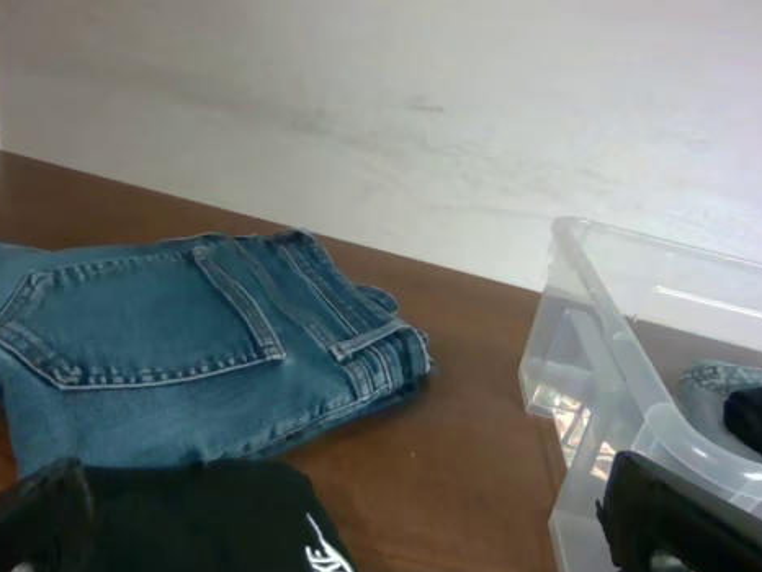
Would a gripper nudging the black garment @ (x=223, y=523) straight to the image's vertical midline push it left or right?

right

Suppose the image were accidentally flipped top-to-bottom. On which side of centre would the black garment @ (x=223, y=523) then be, right or left?

left

